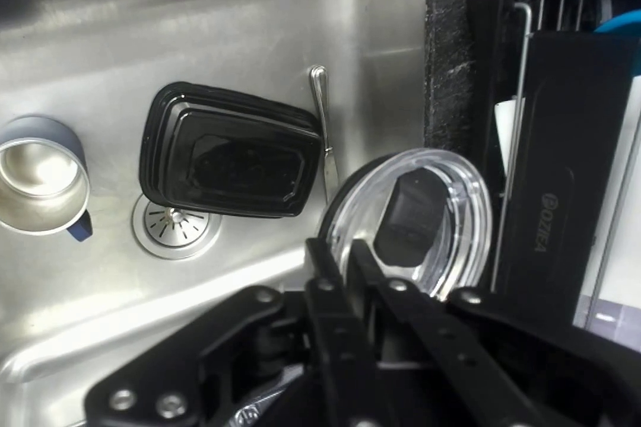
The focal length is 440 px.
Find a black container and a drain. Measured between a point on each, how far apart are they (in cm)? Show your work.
Black container: at (233, 149), depth ~ 49.3 cm
Drain: at (175, 232), depth ~ 57.2 cm
Difference in the image plane ~ 12.7 cm
Depth difference = 57.2 - 49.3 = 7.9 cm
Total distance = sqrt(difference in the image plane**2 + depth difference**2) = sqrt(12.7**2 + 7.9**2) = 15.0 cm
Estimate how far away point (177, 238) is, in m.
0.576
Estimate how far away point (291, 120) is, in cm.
52.1
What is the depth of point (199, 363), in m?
0.094
